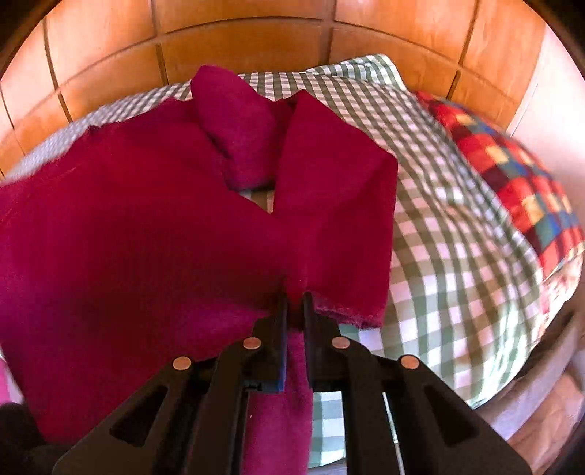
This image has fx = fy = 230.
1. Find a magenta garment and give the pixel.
(146, 227)
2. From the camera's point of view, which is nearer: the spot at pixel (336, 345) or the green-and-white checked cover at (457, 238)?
The spot at pixel (336, 345).
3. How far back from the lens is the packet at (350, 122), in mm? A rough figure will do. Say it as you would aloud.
Not in this picture.
